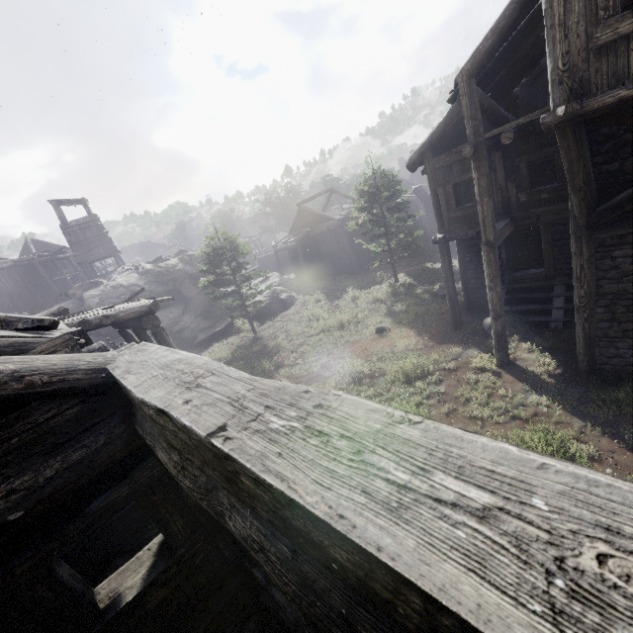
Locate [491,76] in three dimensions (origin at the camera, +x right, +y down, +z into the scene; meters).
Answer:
(5.38, -7.39, 9.75)

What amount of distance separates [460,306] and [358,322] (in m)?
5.61

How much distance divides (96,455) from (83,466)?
11 cm

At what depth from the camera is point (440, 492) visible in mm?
695

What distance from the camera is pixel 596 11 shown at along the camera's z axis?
16.6 ft

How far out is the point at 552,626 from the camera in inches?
18.1

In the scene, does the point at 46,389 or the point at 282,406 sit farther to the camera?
the point at 46,389

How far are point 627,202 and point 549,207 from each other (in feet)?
12.2

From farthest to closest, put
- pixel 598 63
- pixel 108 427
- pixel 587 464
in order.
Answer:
pixel 587 464 > pixel 598 63 > pixel 108 427

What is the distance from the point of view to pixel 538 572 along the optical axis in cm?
52

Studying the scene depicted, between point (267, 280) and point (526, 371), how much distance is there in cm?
2700

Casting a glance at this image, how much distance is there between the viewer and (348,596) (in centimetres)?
89

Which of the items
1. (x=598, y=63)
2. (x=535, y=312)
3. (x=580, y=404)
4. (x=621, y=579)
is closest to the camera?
(x=621, y=579)

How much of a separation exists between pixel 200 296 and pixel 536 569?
27498 millimetres

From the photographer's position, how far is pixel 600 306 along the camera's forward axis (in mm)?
8344

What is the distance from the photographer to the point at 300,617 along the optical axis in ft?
5.61

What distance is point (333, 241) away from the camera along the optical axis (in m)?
31.6

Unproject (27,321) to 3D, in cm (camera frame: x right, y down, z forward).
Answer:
(-487, 9, 532)

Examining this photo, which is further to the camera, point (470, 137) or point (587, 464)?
point (470, 137)

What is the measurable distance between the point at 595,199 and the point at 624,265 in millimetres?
1903

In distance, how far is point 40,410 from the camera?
238 cm

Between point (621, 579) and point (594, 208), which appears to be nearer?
point (621, 579)

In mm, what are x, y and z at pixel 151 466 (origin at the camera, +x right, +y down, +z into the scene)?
(-1578, 1436, 3033)
